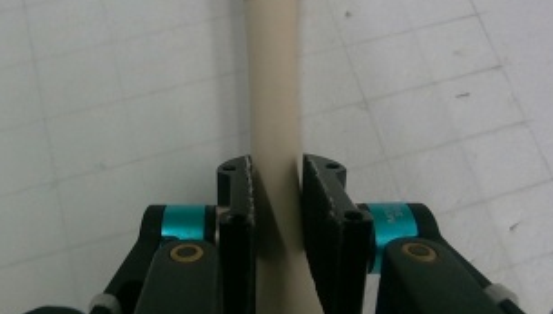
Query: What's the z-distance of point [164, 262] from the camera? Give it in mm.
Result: approx. 62 millimetres
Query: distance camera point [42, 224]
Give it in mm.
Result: approx. 101 millimetres
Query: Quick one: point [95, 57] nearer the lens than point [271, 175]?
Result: no
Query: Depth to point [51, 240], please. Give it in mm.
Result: approx. 100 millimetres
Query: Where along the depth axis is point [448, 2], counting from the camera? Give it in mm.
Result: approx. 140 millimetres
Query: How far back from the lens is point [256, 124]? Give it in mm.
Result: approx. 106 millimetres
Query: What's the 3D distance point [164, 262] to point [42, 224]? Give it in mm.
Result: approx. 60 millimetres
